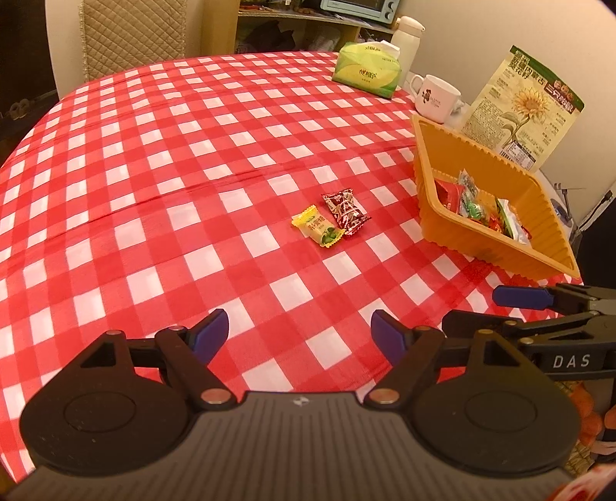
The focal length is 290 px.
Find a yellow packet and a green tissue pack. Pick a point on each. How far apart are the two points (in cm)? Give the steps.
Yellow packet: at (308, 221), depth ~ 28.1 cm
Green tissue pack: at (369, 66), depth ~ 50.0 cm
Offset in the image plane ~ 36.7 cm
Depth offset = 50.0 - 28.1 = 21.9 cm
Straight-line distance = sqrt(offset in the image plane**2 + depth offset**2) = sqrt(36.7**2 + 21.9**2) = 42.7 cm
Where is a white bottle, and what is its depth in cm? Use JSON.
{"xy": [407, 37], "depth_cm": 52.1}
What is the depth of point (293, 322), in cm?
22.7
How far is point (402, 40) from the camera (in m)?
0.531
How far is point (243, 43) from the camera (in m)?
1.148
